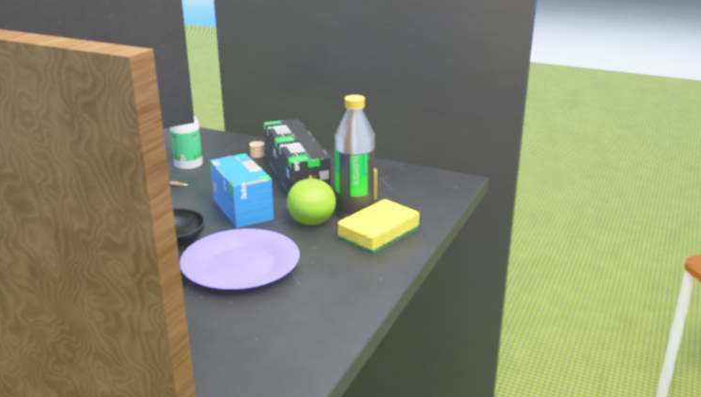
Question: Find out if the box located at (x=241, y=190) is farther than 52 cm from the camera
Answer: yes

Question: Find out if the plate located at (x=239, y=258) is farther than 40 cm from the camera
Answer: yes

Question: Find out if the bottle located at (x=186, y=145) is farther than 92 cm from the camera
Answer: yes

